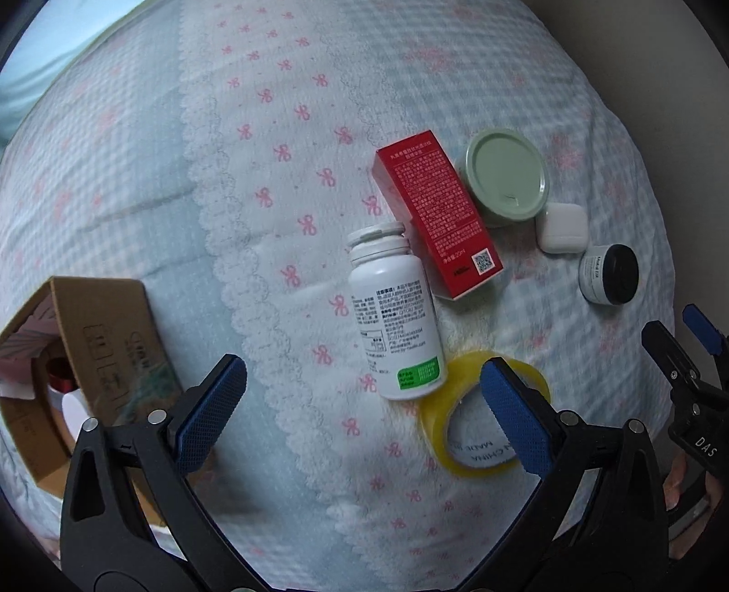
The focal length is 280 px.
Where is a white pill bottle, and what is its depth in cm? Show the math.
Pixel: (394, 313)
Edges: (371, 225), (416, 398)
Size in pixels = √((416 - 371)² + (398 - 225)²) = 179 px
Real size ≈ 10.5 cm
Depth = focal length × real size / size in pixels = 280 × 10.5 / 179 = 16.4 cm
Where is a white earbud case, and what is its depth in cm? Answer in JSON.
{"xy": [562, 227], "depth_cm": 18.8}
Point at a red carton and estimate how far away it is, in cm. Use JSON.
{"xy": [432, 214], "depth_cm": 16.0}
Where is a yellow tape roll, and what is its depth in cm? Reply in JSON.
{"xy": [464, 437], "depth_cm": 19.4}
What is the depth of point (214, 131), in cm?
18.5
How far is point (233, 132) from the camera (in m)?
0.186
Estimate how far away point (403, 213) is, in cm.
17.4
